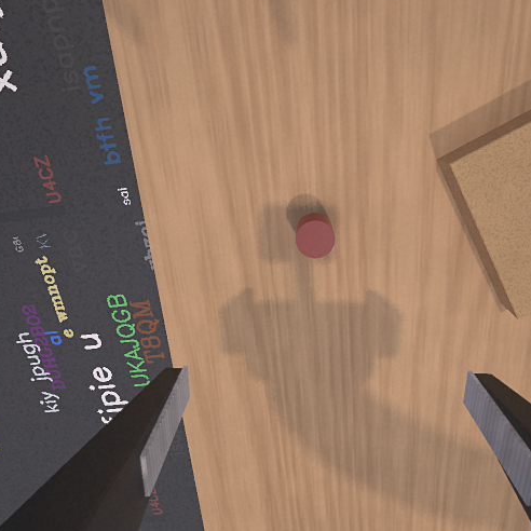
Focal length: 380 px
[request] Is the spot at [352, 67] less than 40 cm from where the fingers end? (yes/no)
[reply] yes
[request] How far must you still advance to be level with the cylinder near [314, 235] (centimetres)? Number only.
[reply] 16.6
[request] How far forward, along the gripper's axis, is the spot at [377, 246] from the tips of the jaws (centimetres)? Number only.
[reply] 18.9
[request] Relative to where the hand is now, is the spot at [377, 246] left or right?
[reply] right
